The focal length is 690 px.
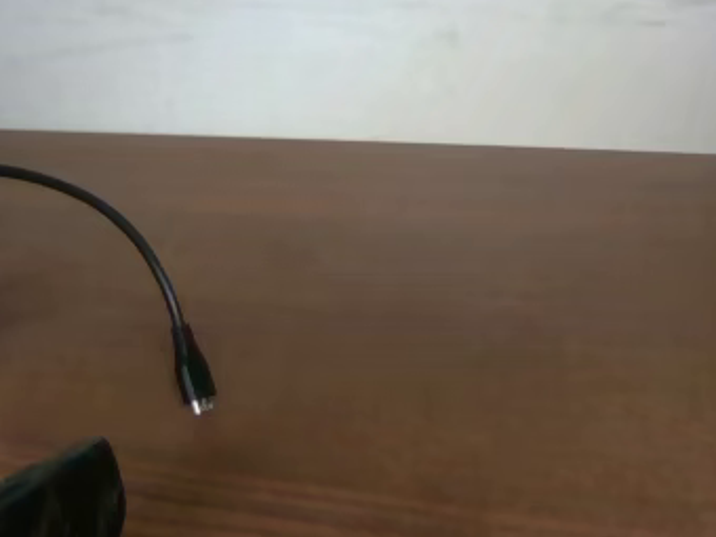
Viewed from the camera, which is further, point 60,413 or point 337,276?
point 337,276

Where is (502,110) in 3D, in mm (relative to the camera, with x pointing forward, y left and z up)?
(596, -130, 142)

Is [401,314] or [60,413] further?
[401,314]

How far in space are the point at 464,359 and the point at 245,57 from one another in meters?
0.384

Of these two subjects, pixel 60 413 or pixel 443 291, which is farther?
pixel 443 291

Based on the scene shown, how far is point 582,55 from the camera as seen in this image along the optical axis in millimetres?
554

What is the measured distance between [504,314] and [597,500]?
0.454 feet

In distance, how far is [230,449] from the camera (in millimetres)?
337

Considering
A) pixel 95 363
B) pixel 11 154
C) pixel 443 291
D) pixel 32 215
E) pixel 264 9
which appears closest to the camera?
pixel 95 363

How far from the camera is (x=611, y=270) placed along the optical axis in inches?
17.07

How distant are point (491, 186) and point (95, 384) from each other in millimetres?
321

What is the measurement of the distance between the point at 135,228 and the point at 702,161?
46.9 centimetres

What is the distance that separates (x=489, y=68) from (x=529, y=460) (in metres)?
0.378

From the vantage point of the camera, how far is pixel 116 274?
48.1cm

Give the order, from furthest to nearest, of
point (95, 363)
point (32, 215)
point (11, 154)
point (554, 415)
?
point (11, 154) > point (32, 215) > point (95, 363) > point (554, 415)

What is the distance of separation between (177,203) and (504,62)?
0.967 feet

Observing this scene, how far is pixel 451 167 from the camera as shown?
58.5 centimetres

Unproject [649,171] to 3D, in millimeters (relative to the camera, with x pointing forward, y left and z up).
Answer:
(549, -248, 82)

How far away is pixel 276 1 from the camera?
1.953ft

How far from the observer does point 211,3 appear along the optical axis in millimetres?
610

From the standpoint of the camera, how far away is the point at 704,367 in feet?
1.141

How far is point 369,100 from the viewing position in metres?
0.622

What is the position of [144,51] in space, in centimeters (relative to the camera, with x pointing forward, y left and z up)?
(65.0, 19.2, 19.9)
